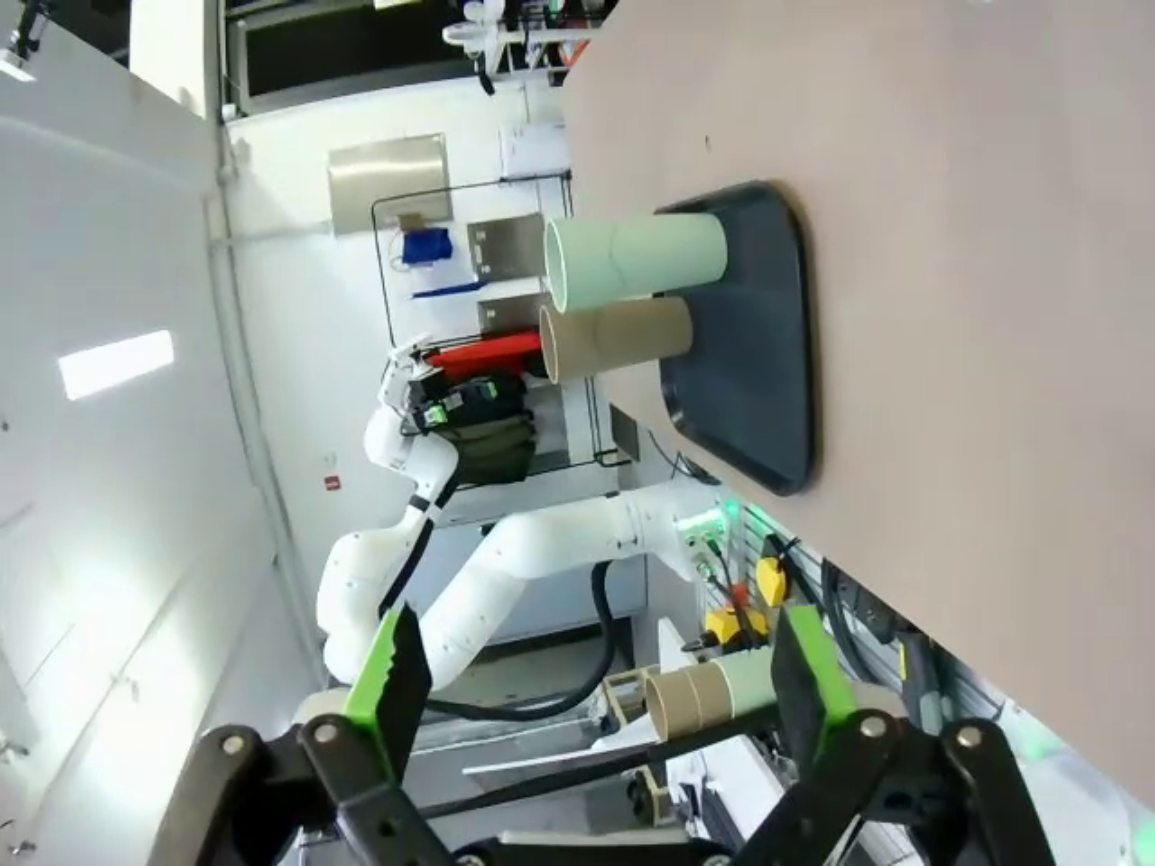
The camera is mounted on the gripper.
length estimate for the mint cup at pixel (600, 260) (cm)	16.9
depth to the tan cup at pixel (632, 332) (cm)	67.8
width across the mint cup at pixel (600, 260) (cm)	7.1
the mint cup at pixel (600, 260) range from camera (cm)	54.1
